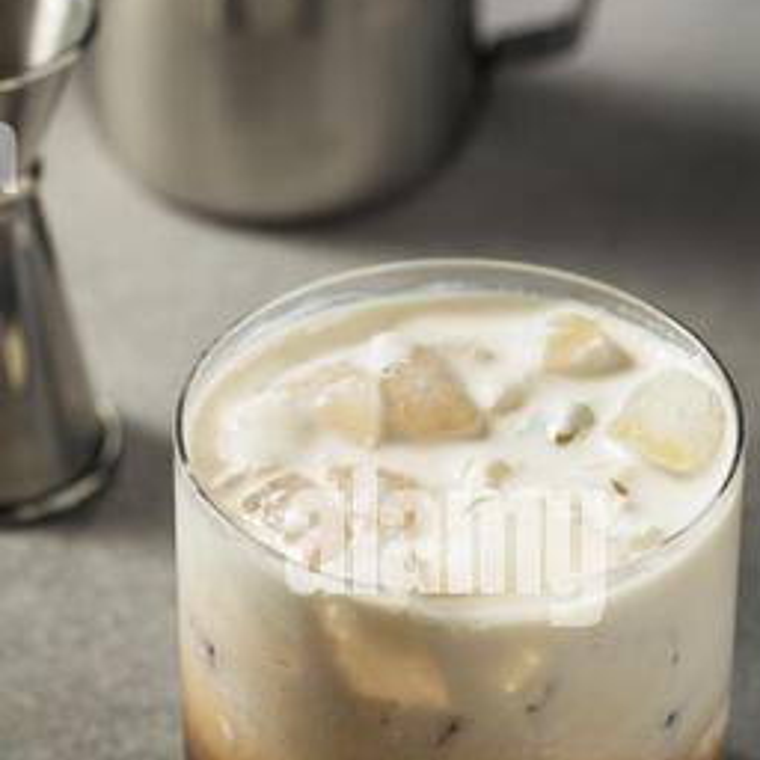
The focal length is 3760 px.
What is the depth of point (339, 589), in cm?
53.8
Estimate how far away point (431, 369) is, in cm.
58.1
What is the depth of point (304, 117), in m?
0.764
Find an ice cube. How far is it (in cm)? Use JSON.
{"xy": [672, 423], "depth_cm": 57.0}
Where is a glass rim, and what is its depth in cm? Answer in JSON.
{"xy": [428, 277], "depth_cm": 61.0}
